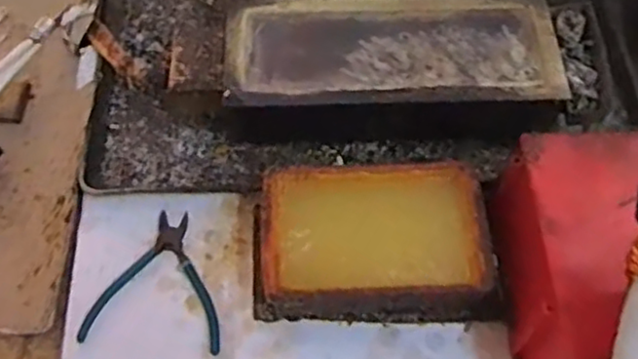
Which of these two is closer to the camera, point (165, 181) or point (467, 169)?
point (467, 169)

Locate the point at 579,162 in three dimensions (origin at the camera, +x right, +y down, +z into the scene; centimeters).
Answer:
(22.9, -1.5, 59.6)

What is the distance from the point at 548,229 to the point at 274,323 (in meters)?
0.26

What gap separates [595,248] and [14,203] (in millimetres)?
578

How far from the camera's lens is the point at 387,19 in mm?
719

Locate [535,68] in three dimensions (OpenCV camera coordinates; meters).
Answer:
(0.219, -0.112, 0.685)

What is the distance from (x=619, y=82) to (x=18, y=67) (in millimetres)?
689

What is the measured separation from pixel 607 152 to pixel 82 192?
0.51m

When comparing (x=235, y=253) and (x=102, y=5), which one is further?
(x=102, y=5)

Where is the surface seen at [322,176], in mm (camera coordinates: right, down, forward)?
(4, -3, 653)

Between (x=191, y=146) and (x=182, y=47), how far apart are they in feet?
0.34

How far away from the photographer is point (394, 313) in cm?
63.0

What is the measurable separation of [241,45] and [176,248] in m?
0.21

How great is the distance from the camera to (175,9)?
83.7cm

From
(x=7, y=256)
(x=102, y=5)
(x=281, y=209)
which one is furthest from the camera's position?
(x=102, y=5)

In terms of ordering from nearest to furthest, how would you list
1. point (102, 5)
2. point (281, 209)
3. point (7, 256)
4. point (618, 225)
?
point (618, 225) → point (281, 209) → point (7, 256) → point (102, 5)

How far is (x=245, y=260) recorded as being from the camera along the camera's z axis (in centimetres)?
67.9

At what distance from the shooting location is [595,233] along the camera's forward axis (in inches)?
22.34

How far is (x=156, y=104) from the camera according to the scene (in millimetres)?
769

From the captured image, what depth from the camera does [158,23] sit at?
2.741 feet

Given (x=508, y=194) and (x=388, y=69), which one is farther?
(x=388, y=69)

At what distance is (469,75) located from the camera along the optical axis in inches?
26.95

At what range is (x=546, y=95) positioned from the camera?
2.197ft
